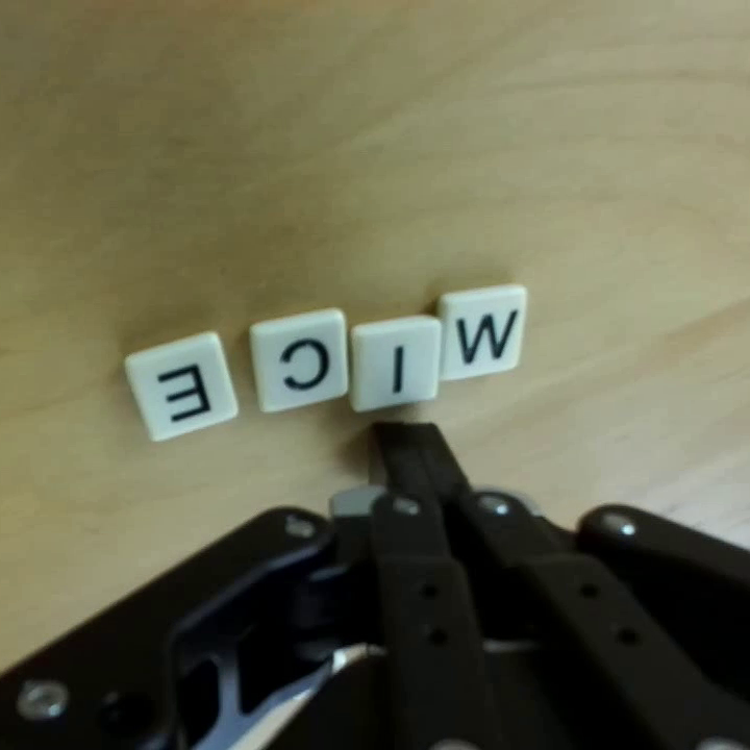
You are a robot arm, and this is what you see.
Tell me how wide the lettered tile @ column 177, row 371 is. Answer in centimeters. 1.8 cm
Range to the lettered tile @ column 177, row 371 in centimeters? 14.4 cm
